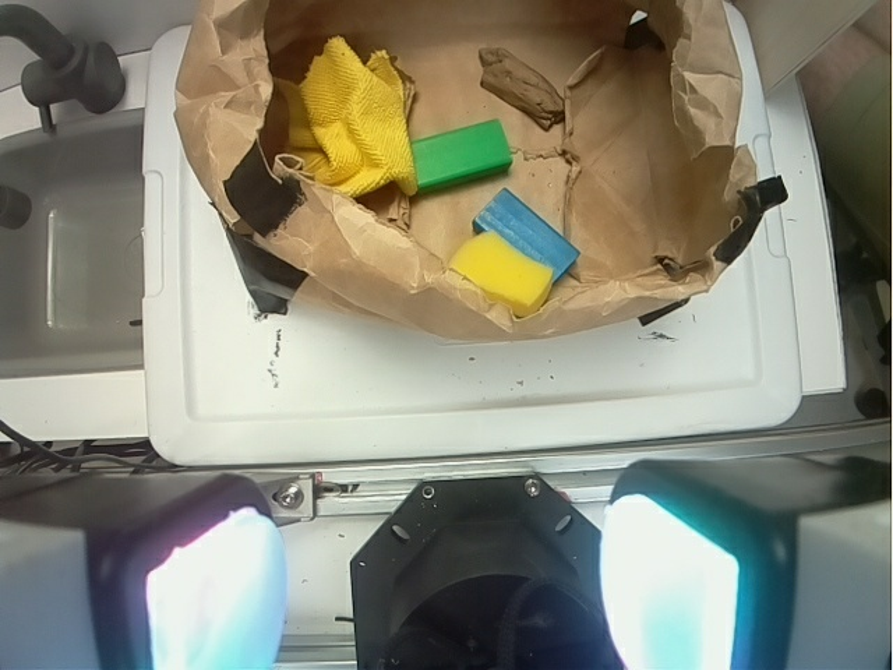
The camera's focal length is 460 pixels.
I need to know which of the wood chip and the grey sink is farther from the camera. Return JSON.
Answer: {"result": "grey sink"}
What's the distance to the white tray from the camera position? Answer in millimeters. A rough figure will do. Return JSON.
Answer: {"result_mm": 284}
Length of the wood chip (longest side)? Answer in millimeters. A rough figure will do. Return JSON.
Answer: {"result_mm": 67}
